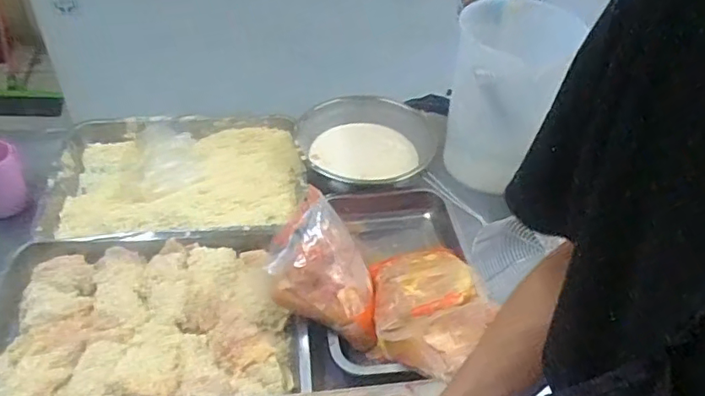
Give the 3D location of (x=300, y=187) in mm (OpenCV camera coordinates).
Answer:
(-81, -16, 884)

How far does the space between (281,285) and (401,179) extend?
291 millimetres

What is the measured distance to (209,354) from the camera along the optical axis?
681 mm

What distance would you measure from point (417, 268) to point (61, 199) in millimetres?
540

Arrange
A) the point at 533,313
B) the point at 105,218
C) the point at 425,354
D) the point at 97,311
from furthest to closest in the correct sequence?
the point at 105,218 → the point at 97,311 → the point at 425,354 → the point at 533,313

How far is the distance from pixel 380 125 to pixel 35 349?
2.041 ft

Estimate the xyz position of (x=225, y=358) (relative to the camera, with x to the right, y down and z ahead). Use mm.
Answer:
(-146, 185, 662)

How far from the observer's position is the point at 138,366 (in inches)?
26.07

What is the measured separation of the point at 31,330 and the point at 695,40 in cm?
72.8

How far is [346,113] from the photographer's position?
3.268ft

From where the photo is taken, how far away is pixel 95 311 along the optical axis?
715 mm

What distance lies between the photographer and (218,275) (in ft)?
2.469

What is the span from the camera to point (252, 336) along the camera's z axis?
26.91 inches

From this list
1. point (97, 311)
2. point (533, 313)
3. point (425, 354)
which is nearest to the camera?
point (533, 313)

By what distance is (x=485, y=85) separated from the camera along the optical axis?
2.765 feet

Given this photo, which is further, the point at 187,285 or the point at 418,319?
the point at 187,285

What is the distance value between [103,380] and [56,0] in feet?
5.396

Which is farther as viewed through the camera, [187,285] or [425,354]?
[187,285]

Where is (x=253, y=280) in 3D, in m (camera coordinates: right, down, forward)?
(-0.128, 0.108, 0.746)

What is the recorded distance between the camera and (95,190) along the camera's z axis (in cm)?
91.2

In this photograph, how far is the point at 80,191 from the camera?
2.981ft

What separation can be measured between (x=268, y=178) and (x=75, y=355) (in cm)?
37.8
